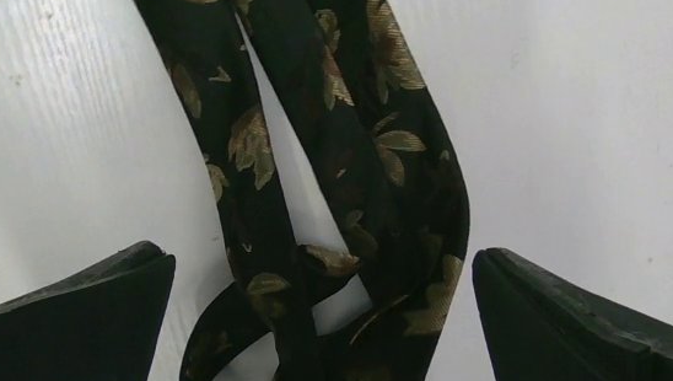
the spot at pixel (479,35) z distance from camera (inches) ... 8.1
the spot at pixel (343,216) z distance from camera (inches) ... 7.7
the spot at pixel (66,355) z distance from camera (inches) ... 3.6
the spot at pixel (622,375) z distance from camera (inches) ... 3.0
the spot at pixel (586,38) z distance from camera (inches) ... 8.5
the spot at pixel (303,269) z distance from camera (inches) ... 8.1
